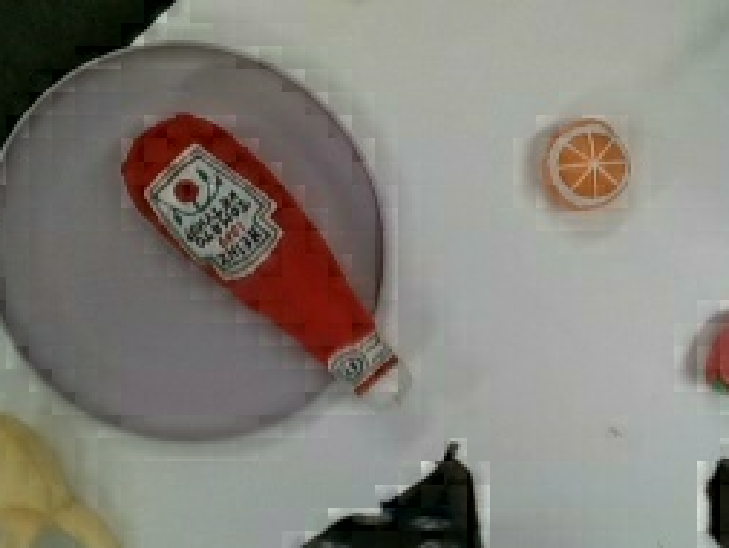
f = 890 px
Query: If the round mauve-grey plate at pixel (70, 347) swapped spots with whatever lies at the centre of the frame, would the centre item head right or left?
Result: Left.
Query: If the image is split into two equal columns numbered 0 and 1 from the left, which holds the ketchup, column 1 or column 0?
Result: Column 0.
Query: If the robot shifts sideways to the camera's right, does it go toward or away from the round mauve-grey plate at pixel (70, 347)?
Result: Away from.
